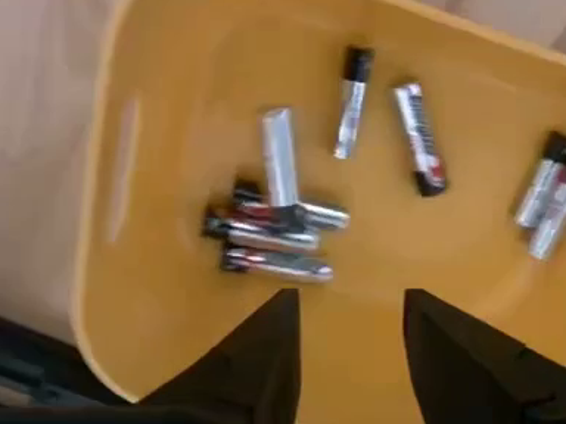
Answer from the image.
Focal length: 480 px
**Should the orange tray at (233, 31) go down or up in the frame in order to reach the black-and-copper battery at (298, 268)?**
Down.

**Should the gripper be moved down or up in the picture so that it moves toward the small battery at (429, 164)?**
Up.

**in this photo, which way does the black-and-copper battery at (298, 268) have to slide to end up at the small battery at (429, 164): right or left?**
Right.

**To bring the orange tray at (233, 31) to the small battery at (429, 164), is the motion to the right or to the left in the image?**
Right.

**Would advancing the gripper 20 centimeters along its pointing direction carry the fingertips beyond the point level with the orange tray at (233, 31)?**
Yes.

